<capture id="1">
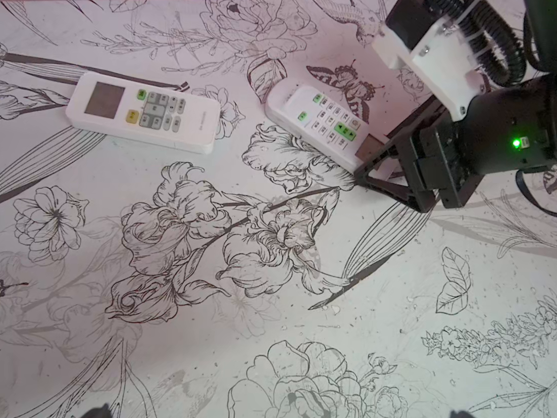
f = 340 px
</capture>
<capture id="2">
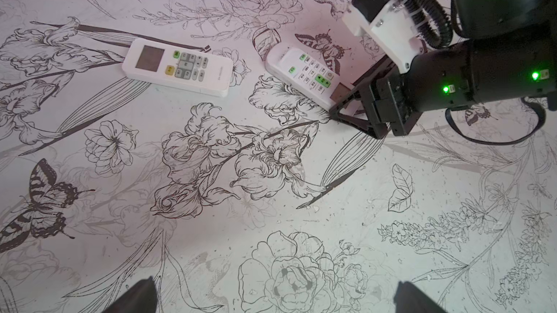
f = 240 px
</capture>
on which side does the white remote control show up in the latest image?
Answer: left
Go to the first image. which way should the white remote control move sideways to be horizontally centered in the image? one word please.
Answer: right
